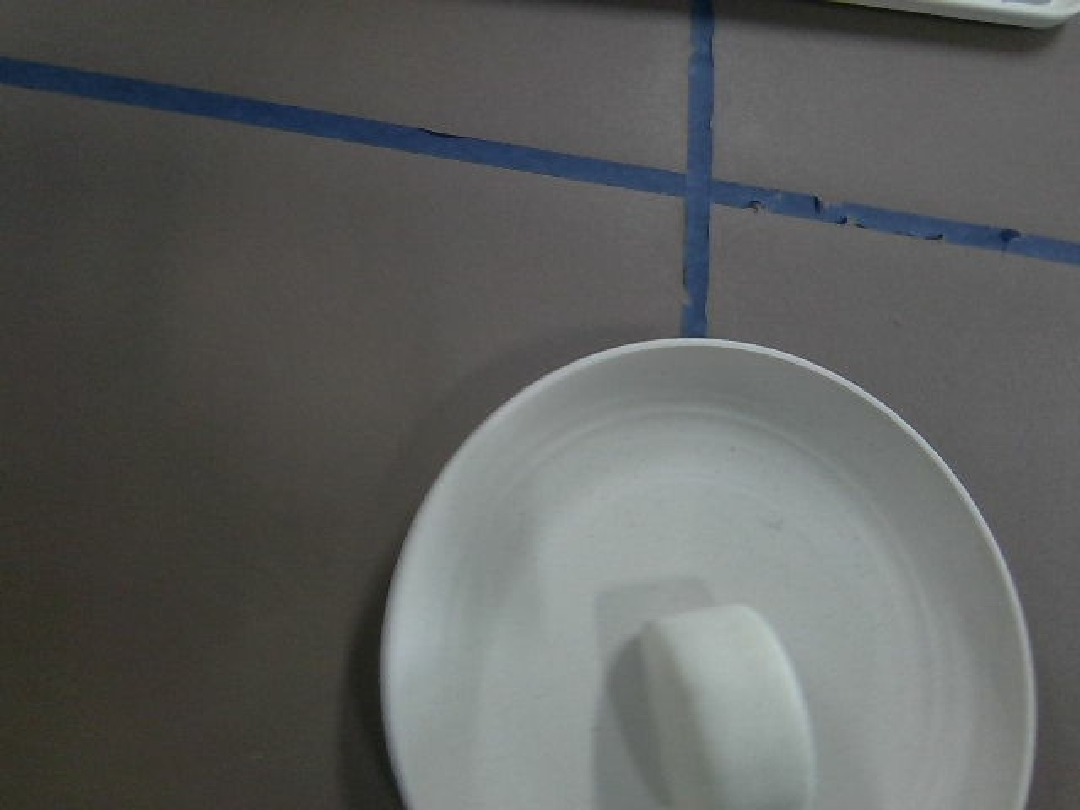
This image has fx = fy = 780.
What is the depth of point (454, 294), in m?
0.274
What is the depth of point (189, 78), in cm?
27.6
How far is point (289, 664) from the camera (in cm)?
23.7
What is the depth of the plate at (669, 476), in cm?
25.1
